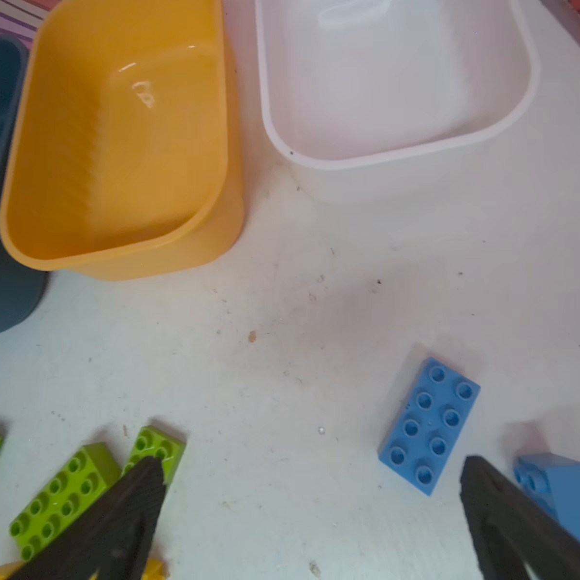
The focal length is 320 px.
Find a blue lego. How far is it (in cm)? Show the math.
Pixel: (424, 436)
Edge pixels: (403, 477), (455, 372)
Span in pixels = √((455 - 403)² + (477 - 372)²) = 117 px
True span ≈ 6.3 cm
Depth = focal length × true span / span in pixels = 320 × 6.3 / 117 = 17.2 cm
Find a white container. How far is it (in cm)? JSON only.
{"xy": [395, 83], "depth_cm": 27.3}
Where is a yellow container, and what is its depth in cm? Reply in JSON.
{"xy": [121, 200], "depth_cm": 28.4}
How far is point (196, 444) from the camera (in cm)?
22.1
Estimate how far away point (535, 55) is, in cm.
18.2
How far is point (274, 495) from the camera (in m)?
0.205
